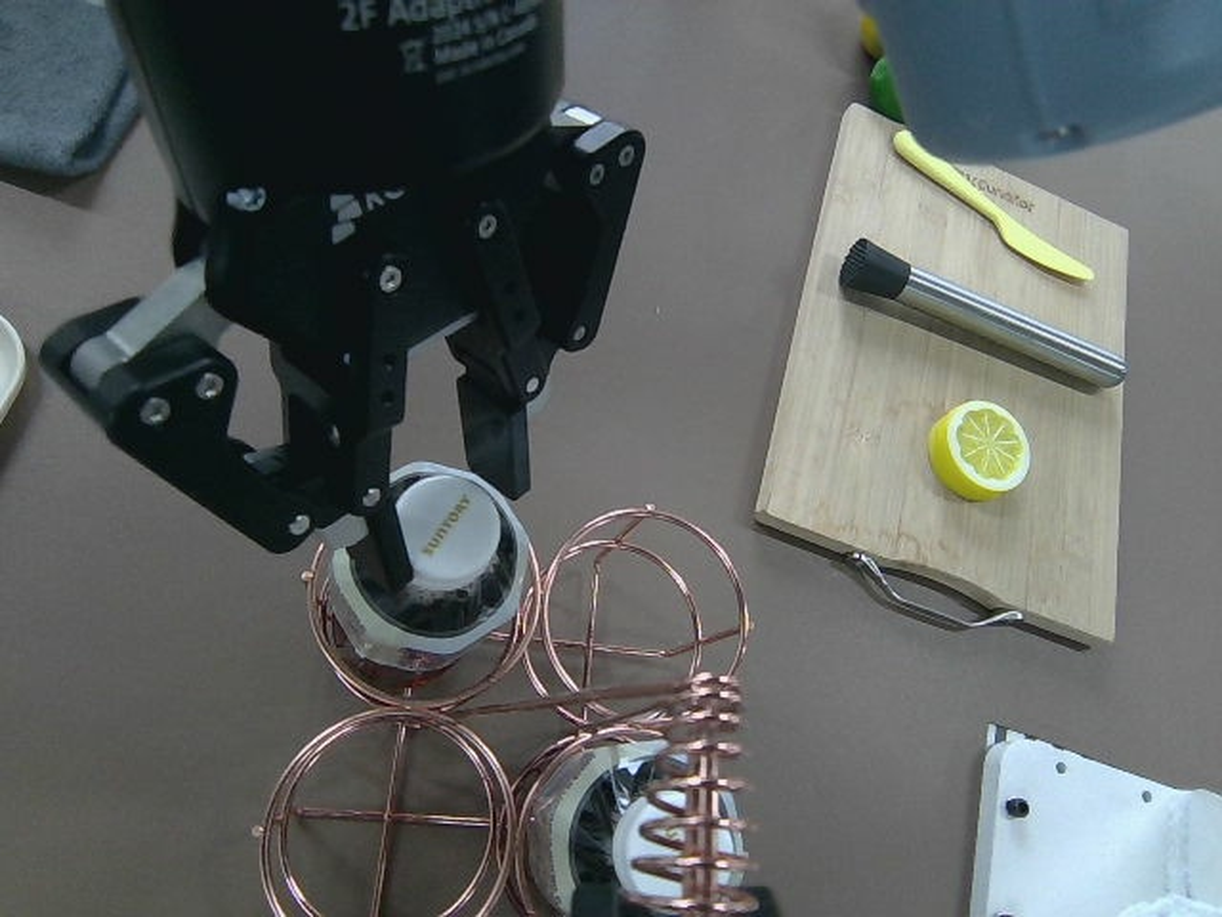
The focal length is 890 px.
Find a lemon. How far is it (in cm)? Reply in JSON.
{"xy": [978, 440], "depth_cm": 54.2}
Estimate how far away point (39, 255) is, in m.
0.457
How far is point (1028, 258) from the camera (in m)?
0.635
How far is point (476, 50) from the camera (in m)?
0.158
